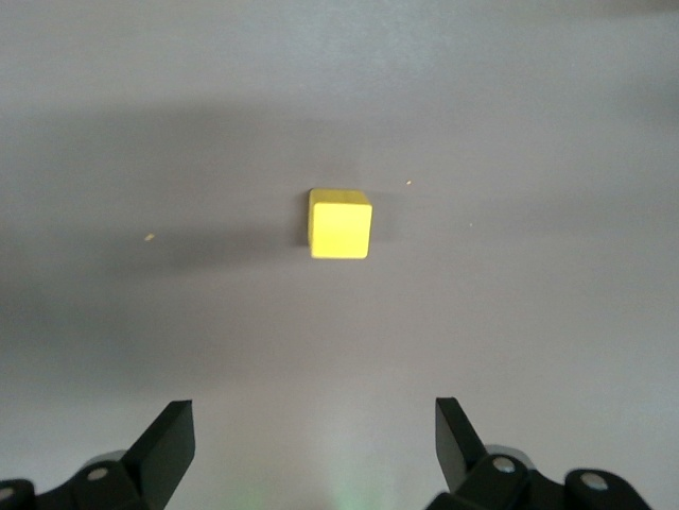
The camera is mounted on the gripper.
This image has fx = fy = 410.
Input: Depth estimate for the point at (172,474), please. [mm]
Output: 129
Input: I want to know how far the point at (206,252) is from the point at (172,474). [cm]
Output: 28.6
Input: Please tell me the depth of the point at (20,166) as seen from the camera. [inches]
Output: 13.5
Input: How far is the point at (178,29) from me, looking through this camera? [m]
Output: 0.317
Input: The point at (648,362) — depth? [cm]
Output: 53.0
